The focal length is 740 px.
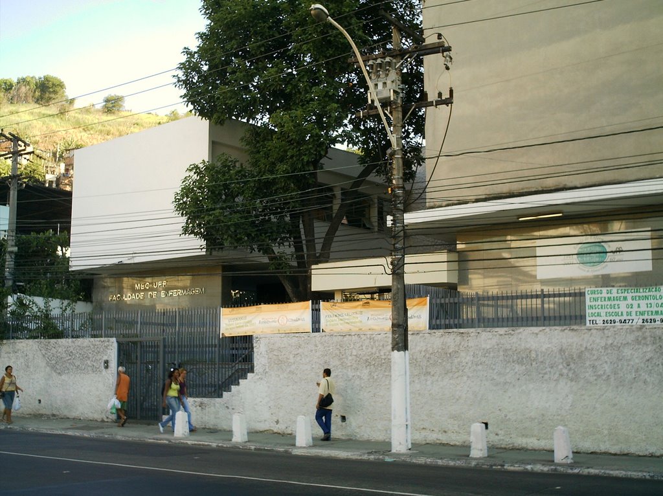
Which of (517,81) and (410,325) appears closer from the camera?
(410,325)

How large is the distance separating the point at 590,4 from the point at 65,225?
4120 centimetres

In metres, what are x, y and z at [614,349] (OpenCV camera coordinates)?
(5.62, 2.03, 14.70)

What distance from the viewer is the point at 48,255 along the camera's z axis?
43.9m

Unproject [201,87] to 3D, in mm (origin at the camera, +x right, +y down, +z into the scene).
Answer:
(-4922, -6100, 28031)

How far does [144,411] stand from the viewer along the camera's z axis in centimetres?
2198

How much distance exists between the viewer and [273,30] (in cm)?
2778

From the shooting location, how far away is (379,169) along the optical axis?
2891 centimetres

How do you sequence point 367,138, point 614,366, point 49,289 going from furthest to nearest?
point 49,289
point 367,138
point 614,366

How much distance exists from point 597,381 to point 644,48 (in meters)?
10.5

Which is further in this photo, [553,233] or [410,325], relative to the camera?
[553,233]

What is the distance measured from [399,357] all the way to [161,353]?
8.98 m

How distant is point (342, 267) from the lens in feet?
88.1

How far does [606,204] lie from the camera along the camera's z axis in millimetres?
21219

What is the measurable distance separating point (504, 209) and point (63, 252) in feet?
98.7

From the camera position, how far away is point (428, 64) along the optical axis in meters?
24.6

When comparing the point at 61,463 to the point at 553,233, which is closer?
the point at 61,463

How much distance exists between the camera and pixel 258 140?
94.3ft

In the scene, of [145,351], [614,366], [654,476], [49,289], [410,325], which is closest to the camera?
[654,476]

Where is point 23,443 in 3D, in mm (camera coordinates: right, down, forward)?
(-6955, 4425, 16703)

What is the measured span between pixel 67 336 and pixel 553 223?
1637 cm

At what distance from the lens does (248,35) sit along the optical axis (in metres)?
27.9

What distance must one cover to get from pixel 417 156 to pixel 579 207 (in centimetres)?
804
